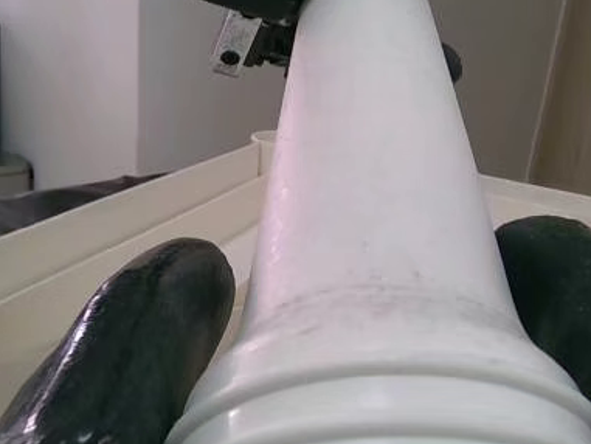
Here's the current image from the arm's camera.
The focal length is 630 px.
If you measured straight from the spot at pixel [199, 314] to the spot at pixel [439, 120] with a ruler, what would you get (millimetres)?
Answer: 45 mm.
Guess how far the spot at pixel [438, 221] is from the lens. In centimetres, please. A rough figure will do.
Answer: 7 cm.
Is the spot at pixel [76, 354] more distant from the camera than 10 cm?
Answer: No.
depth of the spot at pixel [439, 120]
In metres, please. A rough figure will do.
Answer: 0.09 m.
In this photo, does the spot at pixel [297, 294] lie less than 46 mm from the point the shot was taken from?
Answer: No.
